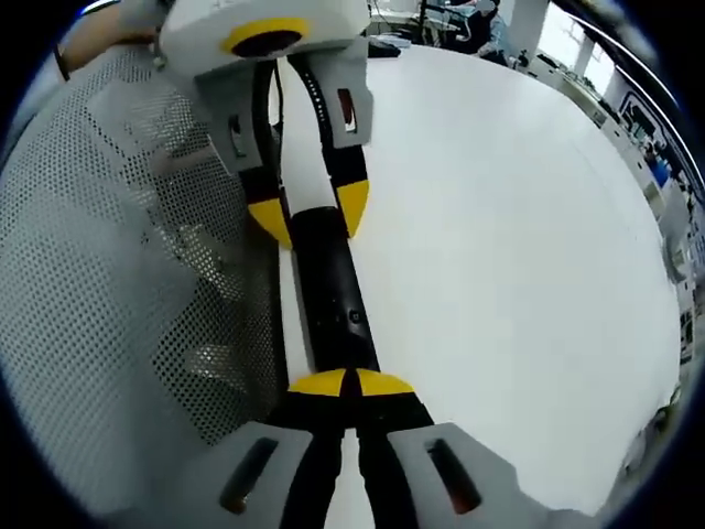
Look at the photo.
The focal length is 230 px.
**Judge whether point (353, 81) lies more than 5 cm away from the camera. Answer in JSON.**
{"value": true}

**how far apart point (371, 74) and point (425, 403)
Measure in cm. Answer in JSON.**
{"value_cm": 46.9}

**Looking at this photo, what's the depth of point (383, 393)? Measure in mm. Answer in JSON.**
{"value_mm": 81}

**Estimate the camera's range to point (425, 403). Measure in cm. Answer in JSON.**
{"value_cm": 13.0}

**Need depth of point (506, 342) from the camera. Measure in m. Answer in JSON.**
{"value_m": 0.142}

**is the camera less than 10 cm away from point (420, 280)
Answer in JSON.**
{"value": false}

